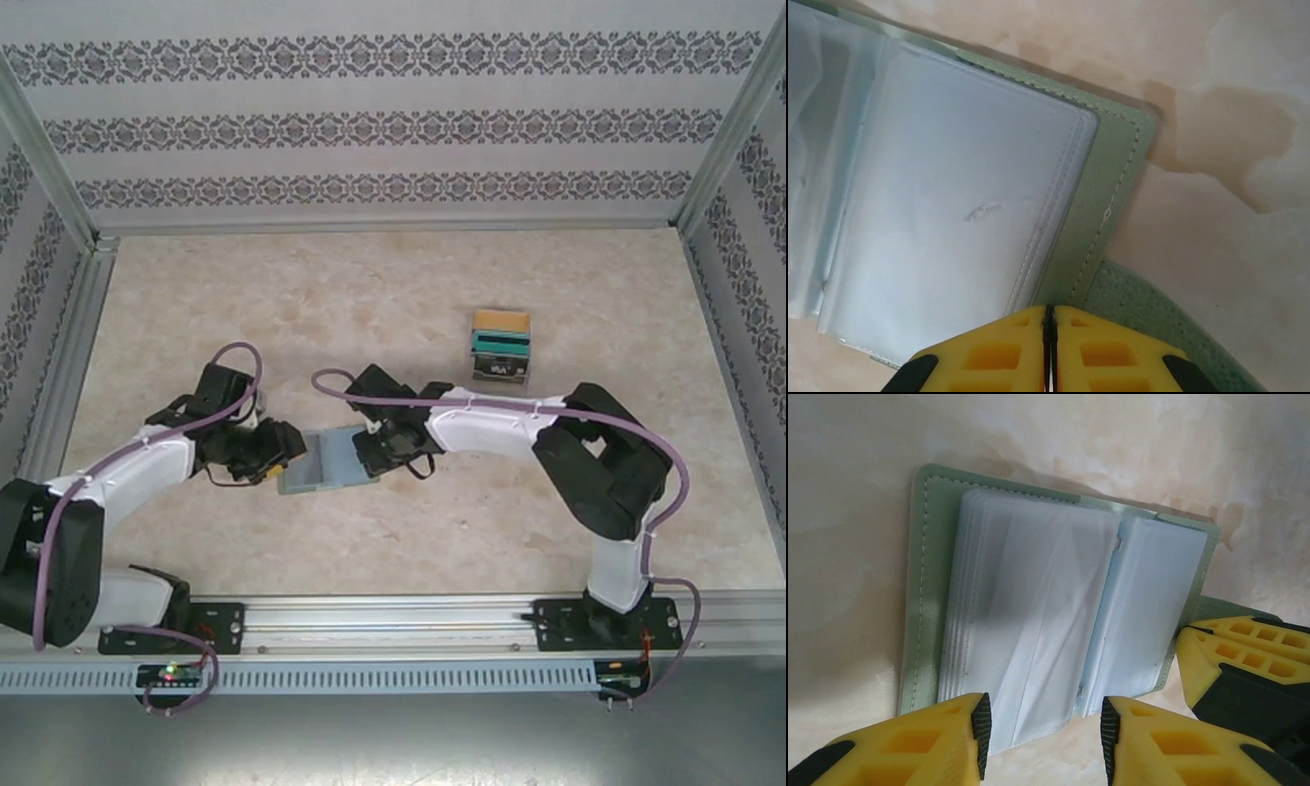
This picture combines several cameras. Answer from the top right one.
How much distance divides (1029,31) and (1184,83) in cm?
4.4

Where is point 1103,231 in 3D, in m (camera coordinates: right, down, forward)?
(0.015, 0.009, 0.091)

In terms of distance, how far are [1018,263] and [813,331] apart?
8.8 centimetres

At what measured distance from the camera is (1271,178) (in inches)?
3.24

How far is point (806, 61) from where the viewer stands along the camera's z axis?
0.094 meters

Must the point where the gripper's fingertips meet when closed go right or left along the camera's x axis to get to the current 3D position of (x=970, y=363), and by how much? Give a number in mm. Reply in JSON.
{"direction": "left", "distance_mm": 17}

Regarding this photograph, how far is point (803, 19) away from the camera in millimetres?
93

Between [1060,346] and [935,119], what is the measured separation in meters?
0.067

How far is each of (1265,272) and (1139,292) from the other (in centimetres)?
3.4

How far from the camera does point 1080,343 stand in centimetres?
6.9

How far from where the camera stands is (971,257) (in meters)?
0.093

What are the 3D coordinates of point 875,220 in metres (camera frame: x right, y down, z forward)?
(-0.053, 0.006, 0.097)

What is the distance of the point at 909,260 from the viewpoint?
9.7 cm

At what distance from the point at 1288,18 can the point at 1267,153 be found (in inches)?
1.28

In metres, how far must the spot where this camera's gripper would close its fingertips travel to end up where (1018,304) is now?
0.011

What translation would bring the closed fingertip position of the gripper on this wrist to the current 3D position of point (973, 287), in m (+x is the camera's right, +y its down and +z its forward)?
(-0.023, -0.010, 0.001)

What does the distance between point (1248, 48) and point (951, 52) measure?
79 mm

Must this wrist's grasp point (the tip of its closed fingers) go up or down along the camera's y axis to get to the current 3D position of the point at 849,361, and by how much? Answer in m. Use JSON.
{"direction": "down", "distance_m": 0.025}

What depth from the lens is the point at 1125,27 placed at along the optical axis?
84 millimetres

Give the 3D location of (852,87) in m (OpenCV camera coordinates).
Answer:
(-0.058, -0.033, 0.093)

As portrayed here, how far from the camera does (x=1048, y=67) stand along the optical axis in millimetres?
90

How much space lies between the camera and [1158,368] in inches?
2.31
